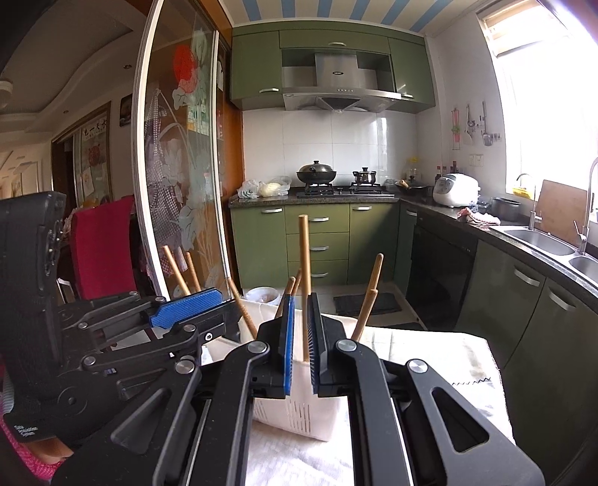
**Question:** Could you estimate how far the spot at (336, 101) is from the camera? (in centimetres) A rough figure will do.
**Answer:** 159 centimetres

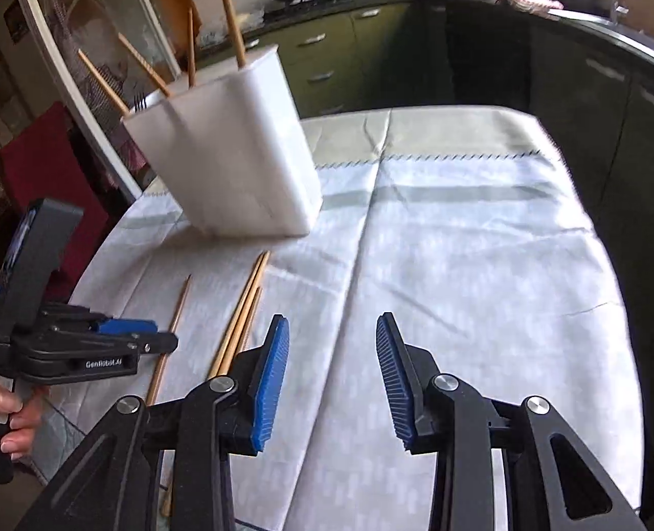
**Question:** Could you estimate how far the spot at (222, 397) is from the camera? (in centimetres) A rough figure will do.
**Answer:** 7 centimetres

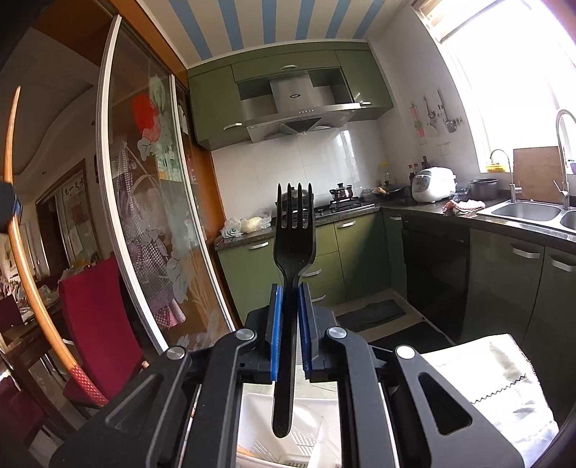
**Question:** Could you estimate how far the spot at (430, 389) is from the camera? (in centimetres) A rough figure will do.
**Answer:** 5 centimetres

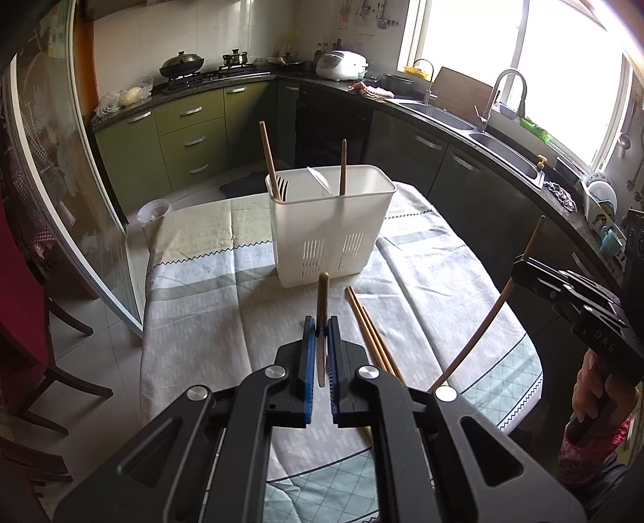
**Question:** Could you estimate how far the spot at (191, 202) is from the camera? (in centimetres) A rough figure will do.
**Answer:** 157 centimetres

